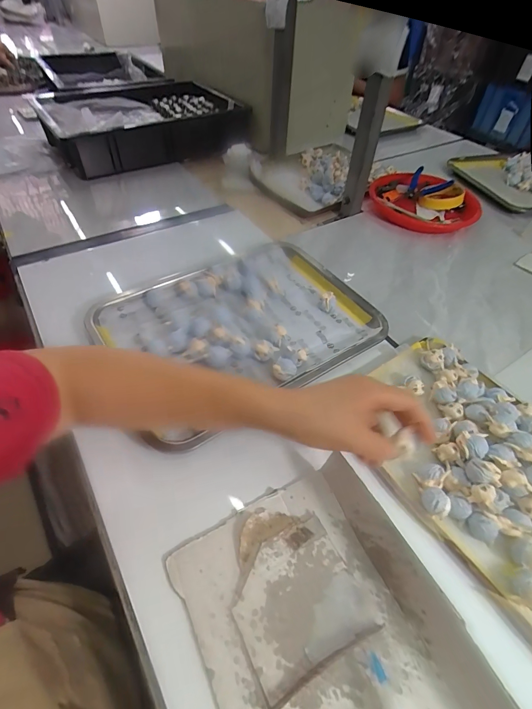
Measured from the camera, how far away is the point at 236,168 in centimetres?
83.4

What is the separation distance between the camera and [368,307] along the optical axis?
522 mm

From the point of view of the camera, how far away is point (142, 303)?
49.8cm

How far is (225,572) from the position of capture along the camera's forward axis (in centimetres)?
29.6

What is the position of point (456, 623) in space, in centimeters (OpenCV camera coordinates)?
(13.6, 19.3, 24.9)

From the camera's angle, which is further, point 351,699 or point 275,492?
point 275,492

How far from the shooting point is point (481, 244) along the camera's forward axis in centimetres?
68.9

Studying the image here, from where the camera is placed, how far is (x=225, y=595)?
0.937 feet

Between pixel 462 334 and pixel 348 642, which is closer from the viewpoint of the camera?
pixel 348 642

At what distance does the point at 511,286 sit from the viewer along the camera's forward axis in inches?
23.74

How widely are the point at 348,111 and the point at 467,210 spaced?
1.944 ft

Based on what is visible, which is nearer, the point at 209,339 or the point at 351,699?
the point at 351,699

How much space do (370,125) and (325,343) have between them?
0.43 m

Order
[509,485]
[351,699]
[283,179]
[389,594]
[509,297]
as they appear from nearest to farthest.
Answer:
[351,699], [389,594], [509,485], [509,297], [283,179]

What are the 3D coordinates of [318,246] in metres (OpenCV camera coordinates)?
(0.096, -0.199, 0.643)

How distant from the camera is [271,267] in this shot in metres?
0.57

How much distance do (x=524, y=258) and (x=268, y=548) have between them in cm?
69.8

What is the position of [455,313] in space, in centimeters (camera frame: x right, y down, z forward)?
(29.8, -6.4, 54.6)

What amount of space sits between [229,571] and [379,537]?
13.1 centimetres

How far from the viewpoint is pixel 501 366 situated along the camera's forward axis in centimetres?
48.2

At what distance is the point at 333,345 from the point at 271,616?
1.026 feet

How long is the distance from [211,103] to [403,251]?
2.618 feet

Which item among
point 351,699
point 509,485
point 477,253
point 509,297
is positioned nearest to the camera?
point 351,699
